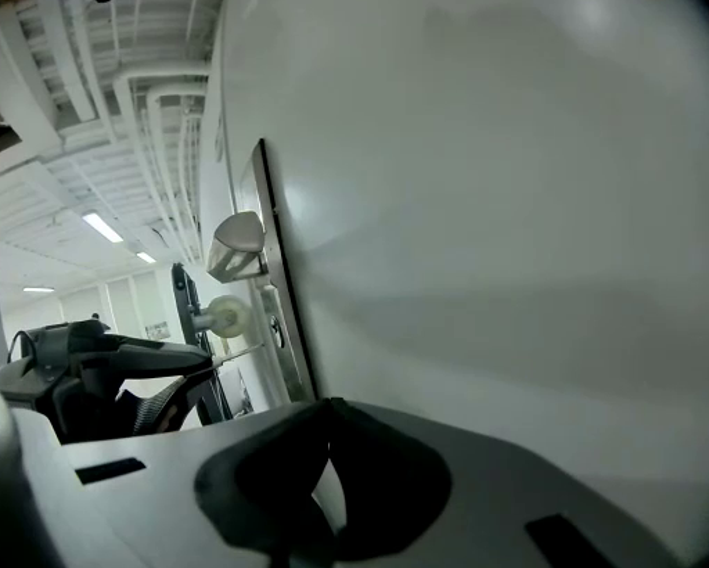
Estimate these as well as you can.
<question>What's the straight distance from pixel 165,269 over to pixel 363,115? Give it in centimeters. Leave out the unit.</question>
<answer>612.2</answer>
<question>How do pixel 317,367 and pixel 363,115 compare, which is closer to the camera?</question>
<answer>pixel 363,115</answer>
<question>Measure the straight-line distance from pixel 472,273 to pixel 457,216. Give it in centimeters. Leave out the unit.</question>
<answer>2.1</answer>
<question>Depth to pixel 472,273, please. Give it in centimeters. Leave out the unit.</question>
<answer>7.3</answer>
